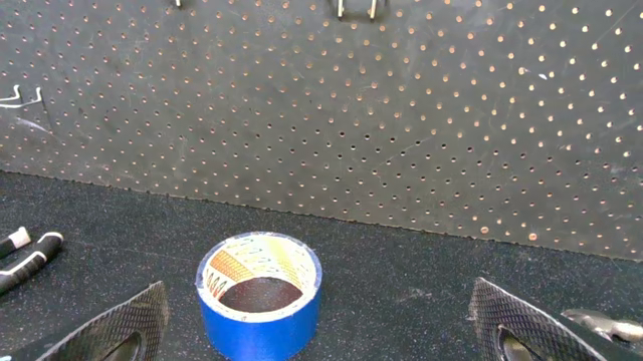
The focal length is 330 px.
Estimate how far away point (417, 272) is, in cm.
32.2
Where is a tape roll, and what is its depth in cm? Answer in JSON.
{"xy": [259, 267], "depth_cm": 29.3}
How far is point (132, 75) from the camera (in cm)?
34.8
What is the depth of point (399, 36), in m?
0.29
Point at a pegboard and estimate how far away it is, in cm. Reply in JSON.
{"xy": [436, 118], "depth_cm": 32.0}
